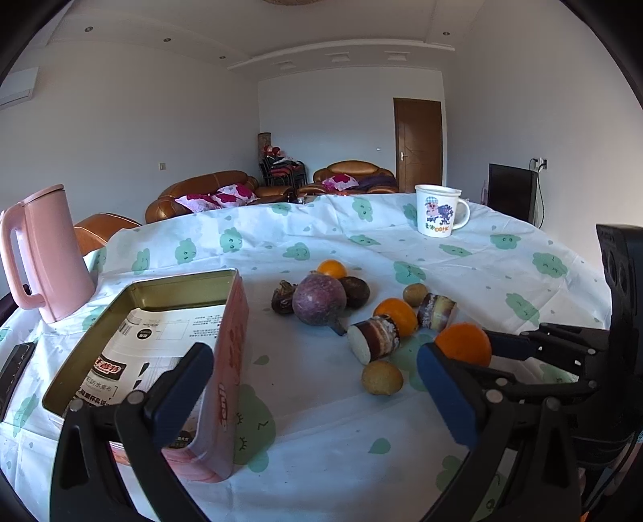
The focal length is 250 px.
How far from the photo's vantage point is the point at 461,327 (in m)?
0.152

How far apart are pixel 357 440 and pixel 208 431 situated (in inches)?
3.45

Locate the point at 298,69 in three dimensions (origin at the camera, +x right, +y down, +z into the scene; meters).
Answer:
(-0.291, -3.784, 3.340)

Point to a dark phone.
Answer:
[14, 370]

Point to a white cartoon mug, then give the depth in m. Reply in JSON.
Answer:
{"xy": [436, 215], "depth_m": 0.428}

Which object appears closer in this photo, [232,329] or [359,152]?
[232,329]

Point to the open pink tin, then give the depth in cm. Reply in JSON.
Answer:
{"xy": [233, 321], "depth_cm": 19.0}

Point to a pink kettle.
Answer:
(48, 257)

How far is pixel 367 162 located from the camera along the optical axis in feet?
13.089

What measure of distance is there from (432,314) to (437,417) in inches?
3.76

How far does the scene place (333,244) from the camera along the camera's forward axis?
1.324 ft

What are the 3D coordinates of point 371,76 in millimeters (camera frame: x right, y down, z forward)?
(1015, -3574, 3257)

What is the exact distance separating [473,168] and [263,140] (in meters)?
3.752

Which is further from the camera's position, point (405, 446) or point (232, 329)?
point (232, 329)

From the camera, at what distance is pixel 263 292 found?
294 millimetres

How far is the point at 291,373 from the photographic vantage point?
0.181 metres

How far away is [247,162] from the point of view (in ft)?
13.121

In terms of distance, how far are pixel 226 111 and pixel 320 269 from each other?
4210 millimetres

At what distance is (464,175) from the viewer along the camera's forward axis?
2942 millimetres

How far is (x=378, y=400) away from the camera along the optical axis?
0.498ft

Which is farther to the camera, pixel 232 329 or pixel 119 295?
pixel 119 295
